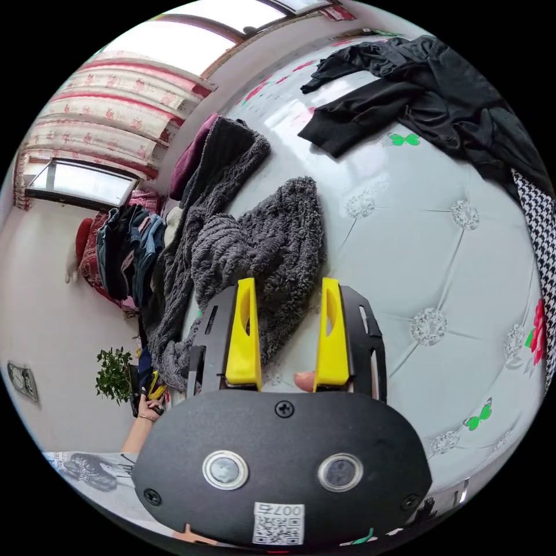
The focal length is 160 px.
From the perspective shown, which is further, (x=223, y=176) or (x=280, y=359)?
(x=223, y=176)

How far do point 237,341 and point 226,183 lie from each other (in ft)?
1.271

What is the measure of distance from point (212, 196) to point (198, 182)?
0.104 meters

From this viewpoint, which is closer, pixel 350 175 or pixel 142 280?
pixel 350 175

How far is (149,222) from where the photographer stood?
548 millimetres

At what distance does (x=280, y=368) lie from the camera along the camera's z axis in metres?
0.203

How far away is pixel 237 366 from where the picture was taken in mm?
64

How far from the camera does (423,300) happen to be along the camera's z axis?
11.3cm

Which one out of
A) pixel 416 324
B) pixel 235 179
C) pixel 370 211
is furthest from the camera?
pixel 235 179

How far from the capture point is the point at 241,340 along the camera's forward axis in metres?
0.075

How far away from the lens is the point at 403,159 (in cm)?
13.1

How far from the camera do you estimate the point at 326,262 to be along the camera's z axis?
0.186 meters

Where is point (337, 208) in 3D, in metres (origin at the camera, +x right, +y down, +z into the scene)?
(0.074, -0.093, 0.185)

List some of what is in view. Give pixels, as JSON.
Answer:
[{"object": "curtains", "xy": [98, 116]}, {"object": "bed cover", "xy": [434, 260]}, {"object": "pants", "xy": [260, 243]}]

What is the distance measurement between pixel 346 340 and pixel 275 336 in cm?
13.4

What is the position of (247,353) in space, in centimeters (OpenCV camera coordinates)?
(-1.5, 3.2, 7.0)

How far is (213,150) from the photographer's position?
1.063 feet
